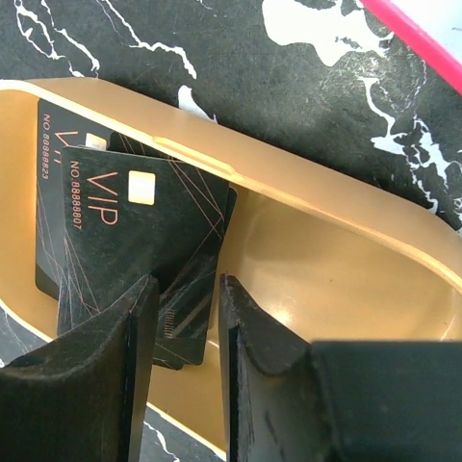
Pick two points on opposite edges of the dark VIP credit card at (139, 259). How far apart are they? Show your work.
True span ≈ 5.6 cm
Edges: (65, 249), (214, 269)
Span in the image = √((214 − 65)² + (269 − 249)²) = 150 px
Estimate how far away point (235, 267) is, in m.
0.164
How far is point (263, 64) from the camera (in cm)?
13.6
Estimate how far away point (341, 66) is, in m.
0.125
